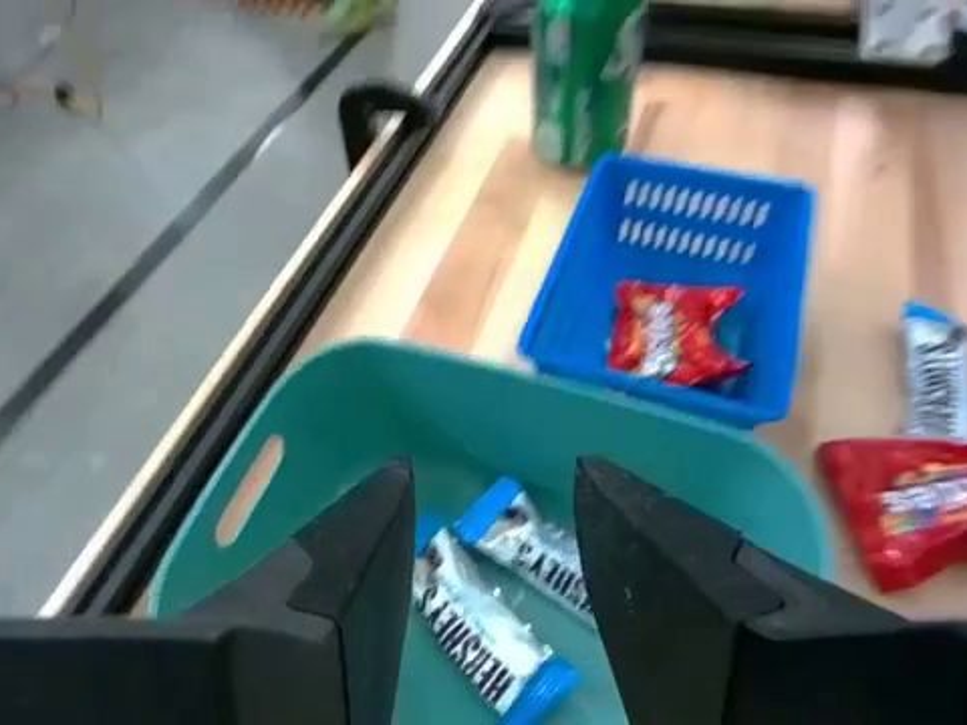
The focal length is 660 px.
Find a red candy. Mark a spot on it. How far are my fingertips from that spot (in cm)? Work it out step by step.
Where the fingertips would meet: at (497, 483), depth ≈ 11.0 cm
Red candy: at (929, 494), depth ≈ 26.9 cm
Forward = object depth - fingertip depth = 26.9 - 11.0 = 15.9 cm
Right of the fingertips ≈ 19.5 cm
Down from the fingertips ≈ 3.3 cm
Total distance = √(forward² + right² + down²) = √(15.9² + 19.5² + 3.3²) = 25.4 cm
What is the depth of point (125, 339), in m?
1.56
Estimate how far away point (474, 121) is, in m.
0.49
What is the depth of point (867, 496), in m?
0.28
